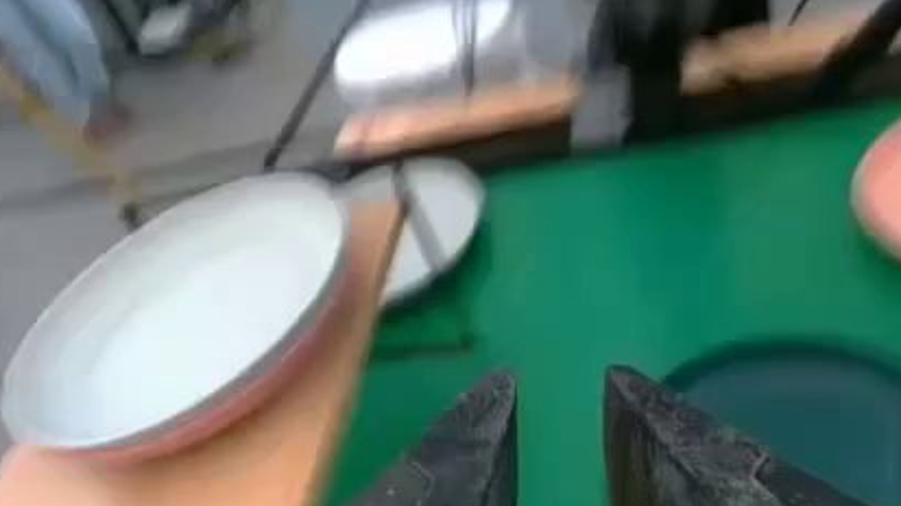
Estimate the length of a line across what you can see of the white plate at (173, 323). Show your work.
Real size ≈ 19.4 cm
Opposite edges: (9, 431), (345, 207)
Size in pixels = √((345 − 9)² + (431 − 207)²) = 404 px
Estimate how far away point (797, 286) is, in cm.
50.4
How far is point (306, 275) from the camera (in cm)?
39.8
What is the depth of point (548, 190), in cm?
67.8
